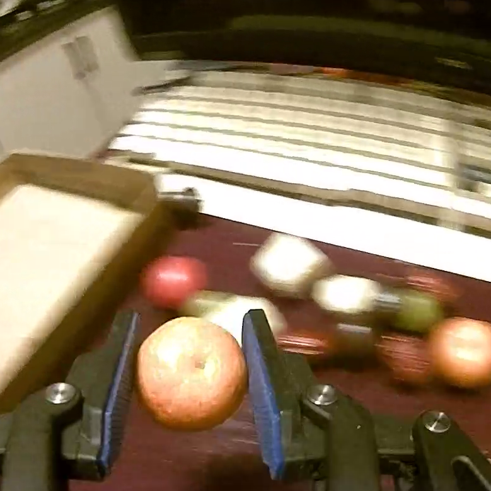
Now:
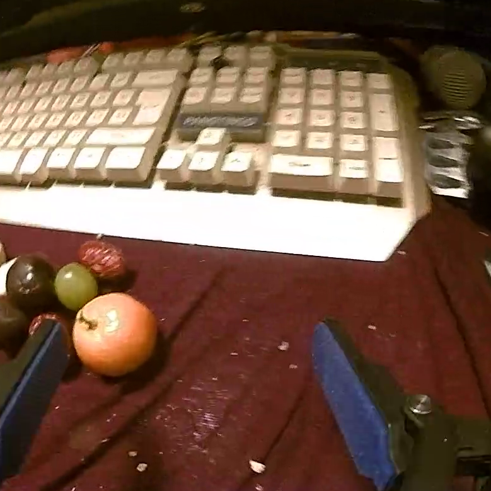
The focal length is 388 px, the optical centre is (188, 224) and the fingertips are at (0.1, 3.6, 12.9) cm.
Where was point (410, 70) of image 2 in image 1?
out of view
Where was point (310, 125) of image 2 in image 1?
out of view
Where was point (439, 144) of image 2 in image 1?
out of view
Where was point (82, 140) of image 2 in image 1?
[376, 168]
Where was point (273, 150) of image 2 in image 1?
out of view
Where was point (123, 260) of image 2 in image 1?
[452, 291]
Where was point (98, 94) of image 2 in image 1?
[367, 123]
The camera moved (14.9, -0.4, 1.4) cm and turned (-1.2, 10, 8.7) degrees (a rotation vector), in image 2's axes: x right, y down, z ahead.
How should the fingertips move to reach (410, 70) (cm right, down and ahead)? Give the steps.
In image 1: out of view, so can't triangulate
Estimated depth ≈ 24.8 cm
Right of the camera ≈ 17.2 cm
Down from the camera ≈ -12.0 cm
Offset = (right, down, depth) - fingertips = (17.2, -12.0, 24.8) - (0.1, 3.6, 12.9) = (17.1, -15.6, 11.9) cm
Would closing now pinch that exact spot? no
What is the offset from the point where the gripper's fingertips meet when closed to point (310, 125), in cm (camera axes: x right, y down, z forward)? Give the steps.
In image 1: out of view, so can't triangulate
Estimated depth ≈ 20.6 cm
Right of the camera ≈ 6.9 cm
Down from the camera ≈ -5.6 cm
Offset = (right, down, depth) - fingertips = (6.9, -5.6, 20.6) - (0.1, 3.6, 12.9) = (6.8, -9.2, 7.7) cm
Would closing now pinch that exact spot? no
